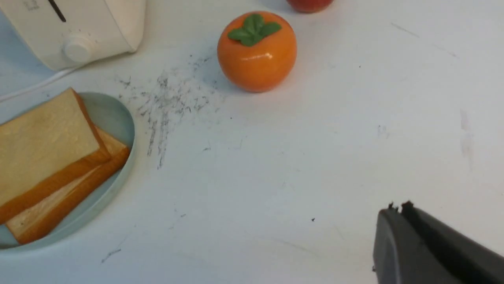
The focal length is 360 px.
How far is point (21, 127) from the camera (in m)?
0.359
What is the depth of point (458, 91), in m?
0.332
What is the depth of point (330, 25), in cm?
43.2
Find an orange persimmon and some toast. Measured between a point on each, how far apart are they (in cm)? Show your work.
Orange persimmon: at (258, 45), depth: about 33.6 cm
Toast: at (53, 149), depth: about 32.9 cm
Gap in the image plane: about 21.1 cm
Depth gap = 33.6 - 32.9 = 0.7 cm
Total distance = sqrt(gap in the image plane^2 + depth gap^2) = sqrt(21.1^2 + 0.7^2) = 21.1 cm
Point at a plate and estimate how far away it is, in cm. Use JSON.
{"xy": [111, 116], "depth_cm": 39.0}
